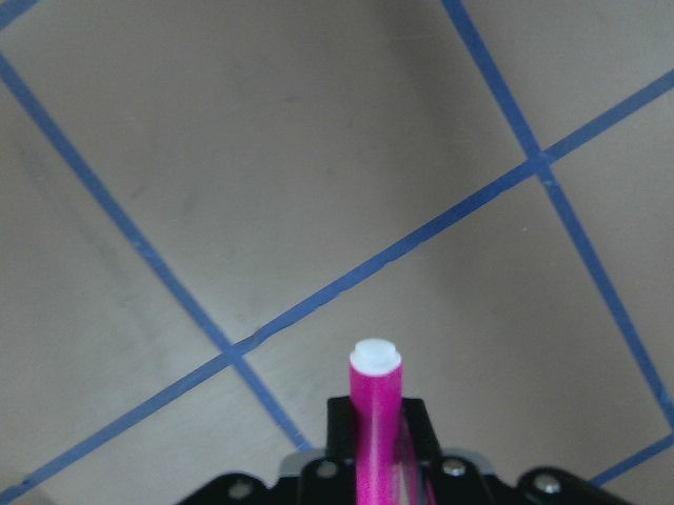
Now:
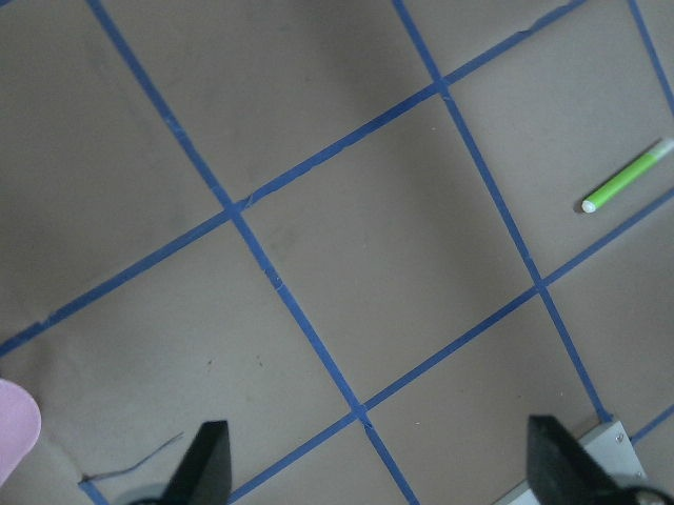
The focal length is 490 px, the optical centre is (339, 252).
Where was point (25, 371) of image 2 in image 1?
out of view
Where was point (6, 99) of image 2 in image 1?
out of view
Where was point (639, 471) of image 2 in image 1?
out of view
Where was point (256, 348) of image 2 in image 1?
out of view
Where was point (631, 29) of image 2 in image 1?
out of view
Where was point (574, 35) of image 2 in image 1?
out of view
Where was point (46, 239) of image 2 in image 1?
out of view
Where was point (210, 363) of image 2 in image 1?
out of view
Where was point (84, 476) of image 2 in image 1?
out of view
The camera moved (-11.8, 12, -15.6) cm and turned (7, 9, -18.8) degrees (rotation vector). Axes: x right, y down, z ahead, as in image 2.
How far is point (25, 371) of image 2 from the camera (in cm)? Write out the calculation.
Same point in image 1: out of view, so can't triangulate
Depth ≈ 44.9 cm
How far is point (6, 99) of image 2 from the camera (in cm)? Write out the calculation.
Same point in image 1: out of view, so can't triangulate
Depth ≈ 41.4 cm
